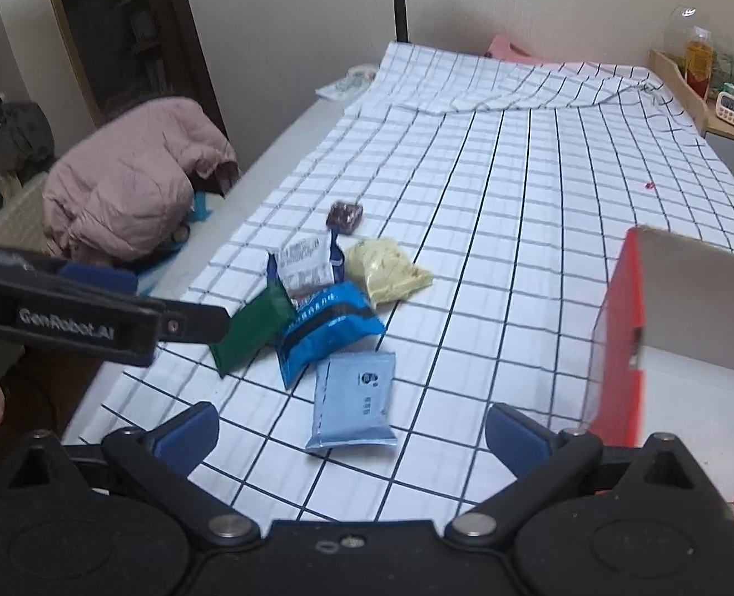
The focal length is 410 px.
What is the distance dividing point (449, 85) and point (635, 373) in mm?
750

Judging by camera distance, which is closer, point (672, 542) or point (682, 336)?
point (672, 542)

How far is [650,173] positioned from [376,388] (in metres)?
0.52

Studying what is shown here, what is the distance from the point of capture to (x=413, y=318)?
1.160 ft

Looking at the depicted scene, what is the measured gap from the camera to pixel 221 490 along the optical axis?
10.23 inches

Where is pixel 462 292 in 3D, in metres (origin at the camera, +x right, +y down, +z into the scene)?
(0.087, -0.005, 0.368)

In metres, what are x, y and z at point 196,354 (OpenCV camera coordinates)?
(-0.154, 0.051, 0.351)

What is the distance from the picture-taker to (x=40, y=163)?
138.2 centimetres

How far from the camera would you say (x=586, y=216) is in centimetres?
42.9

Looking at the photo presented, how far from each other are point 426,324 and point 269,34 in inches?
41.54

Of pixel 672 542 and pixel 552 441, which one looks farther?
pixel 552 441

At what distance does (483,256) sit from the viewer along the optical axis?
1.311ft

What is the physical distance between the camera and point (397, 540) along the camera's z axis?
0.05 meters

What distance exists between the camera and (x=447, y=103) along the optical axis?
2.192 ft

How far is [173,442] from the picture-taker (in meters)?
0.09

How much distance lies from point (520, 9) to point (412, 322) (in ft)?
3.07

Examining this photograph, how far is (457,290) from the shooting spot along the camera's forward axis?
0.37 metres

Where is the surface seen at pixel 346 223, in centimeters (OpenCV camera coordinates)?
(-2.1, -8.0, 43.7)

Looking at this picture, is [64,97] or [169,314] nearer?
[169,314]

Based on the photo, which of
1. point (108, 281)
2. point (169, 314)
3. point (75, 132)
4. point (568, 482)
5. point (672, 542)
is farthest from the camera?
point (75, 132)

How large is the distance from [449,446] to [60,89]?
221.7cm

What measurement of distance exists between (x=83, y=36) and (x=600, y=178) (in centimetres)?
358.8

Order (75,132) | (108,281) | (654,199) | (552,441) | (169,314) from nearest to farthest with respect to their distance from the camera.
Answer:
(552,441), (169,314), (108,281), (654,199), (75,132)
